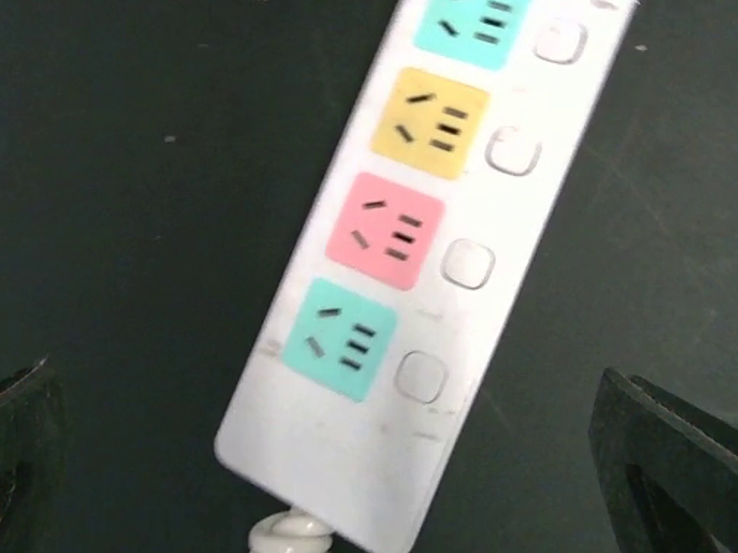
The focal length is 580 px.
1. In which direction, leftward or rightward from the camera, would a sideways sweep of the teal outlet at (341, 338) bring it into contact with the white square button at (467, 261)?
rightward
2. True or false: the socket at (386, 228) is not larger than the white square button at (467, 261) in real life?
false
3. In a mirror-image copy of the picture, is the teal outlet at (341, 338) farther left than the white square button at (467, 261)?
no
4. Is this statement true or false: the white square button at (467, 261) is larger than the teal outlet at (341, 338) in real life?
false
